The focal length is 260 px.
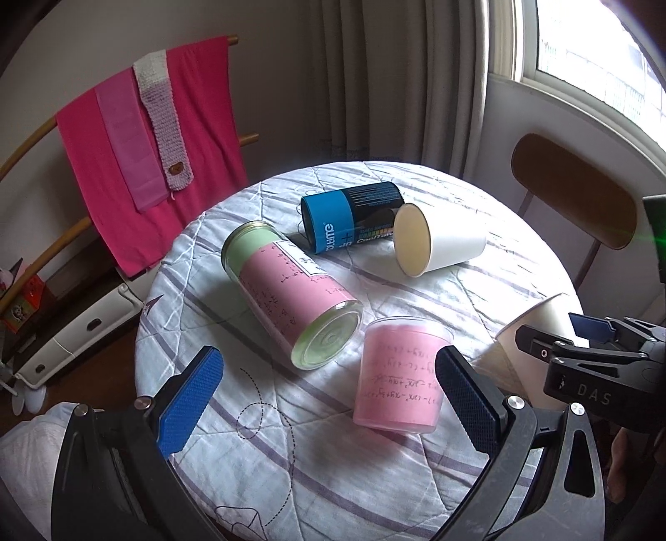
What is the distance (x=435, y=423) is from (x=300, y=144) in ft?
4.874

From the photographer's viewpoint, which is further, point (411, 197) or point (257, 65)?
point (257, 65)

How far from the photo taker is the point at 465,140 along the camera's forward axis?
64.9 centimetres

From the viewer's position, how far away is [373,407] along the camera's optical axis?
0.132 metres

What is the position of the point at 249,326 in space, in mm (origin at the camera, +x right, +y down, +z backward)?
(-72, 48, -227)

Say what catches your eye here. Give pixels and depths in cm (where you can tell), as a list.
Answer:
- wooden chair (578,192)
- pink cup (401,379): 13.4 cm

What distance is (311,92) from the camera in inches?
45.98

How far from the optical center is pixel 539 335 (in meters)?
0.123

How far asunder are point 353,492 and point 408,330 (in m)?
0.120

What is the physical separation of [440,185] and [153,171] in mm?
936

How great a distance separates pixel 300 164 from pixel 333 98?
0.486 m

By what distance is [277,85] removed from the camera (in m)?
1.043

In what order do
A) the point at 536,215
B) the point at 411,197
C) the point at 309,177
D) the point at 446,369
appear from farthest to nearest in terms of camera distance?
the point at 536,215 > the point at 309,177 > the point at 411,197 > the point at 446,369

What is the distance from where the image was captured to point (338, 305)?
0.166 m

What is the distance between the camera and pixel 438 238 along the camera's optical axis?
211mm

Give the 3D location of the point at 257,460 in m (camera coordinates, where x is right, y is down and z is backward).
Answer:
(-0.051, 0.134, -0.146)

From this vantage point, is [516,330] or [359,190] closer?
[516,330]

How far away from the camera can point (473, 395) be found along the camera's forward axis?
0.072 metres
